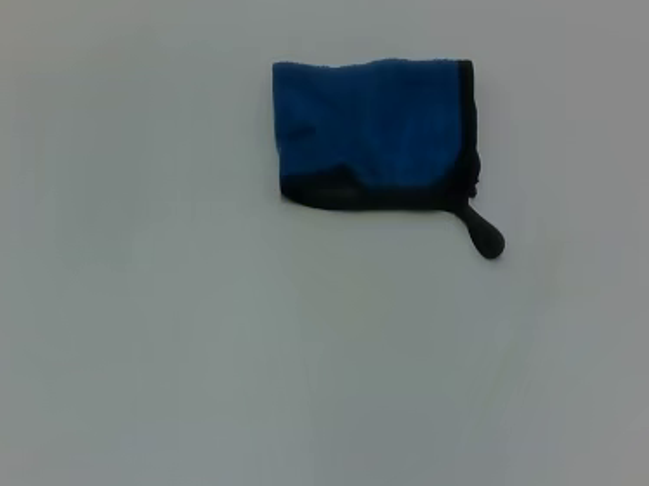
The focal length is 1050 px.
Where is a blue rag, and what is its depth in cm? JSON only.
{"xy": [377, 136], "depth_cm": 59.9}
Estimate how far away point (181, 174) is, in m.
0.601
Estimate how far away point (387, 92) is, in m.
0.615
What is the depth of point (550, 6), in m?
0.669
